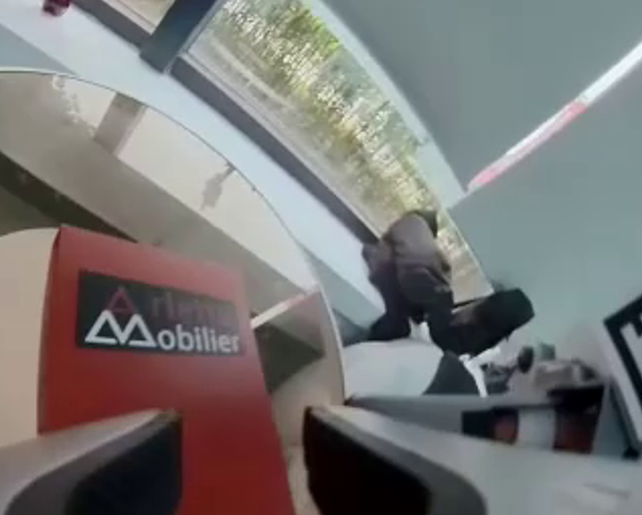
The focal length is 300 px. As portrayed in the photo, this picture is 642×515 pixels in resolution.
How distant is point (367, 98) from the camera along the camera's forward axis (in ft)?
2.825

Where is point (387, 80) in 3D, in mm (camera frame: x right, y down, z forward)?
(169, -406, 670)

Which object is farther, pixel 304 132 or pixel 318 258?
pixel 304 132

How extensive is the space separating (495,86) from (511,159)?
0.750ft

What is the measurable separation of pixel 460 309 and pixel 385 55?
0.937 m

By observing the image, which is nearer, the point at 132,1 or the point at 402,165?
the point at 132,1

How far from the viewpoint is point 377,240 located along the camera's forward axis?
43.65 inches

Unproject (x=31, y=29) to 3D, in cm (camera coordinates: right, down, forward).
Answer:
(-49.5, -43.7, 31.7)

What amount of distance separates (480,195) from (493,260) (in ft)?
1.038

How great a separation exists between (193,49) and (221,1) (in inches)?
7.04

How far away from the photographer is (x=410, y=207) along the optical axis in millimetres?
1140

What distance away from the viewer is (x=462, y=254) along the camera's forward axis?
50.00 inches

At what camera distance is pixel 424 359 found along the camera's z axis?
916 mm

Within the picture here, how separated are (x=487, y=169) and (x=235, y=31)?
2.614ft

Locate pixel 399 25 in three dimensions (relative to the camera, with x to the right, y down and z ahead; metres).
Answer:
(0.196, -0.498, 0.590)

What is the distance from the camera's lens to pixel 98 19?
0.502m

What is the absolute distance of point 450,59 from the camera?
654 mm

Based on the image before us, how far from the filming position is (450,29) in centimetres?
60.7

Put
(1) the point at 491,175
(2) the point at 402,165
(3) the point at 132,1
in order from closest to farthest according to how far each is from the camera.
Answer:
(3) the point at 132,1, (1) the point at 491,175, (2) the point at 402,165

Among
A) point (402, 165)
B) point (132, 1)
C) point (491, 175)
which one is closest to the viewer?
point (132, 1)

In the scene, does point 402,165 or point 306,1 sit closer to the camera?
point 306,1

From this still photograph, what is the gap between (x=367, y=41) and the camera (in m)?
0.601

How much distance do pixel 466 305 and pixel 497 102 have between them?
74.4cm
